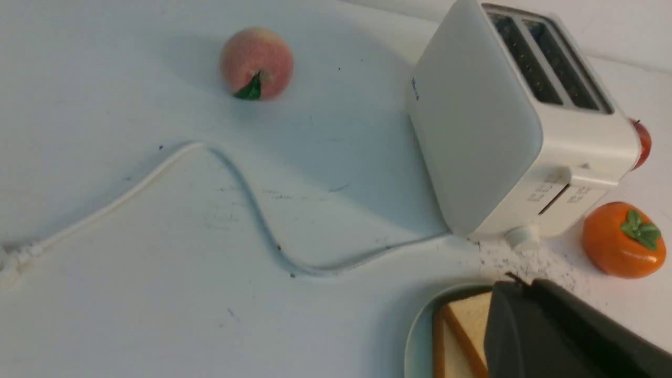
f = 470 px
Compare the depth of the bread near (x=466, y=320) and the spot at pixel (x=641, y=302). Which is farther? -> The spot at pixel (x=641, y=302) is farther.
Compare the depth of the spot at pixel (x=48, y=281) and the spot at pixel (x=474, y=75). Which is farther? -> The spot at pixel (x=474, y=75) is farther.
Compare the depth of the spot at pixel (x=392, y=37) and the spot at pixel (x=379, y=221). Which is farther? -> The spot at pixel (x=392, y=37) is farther.
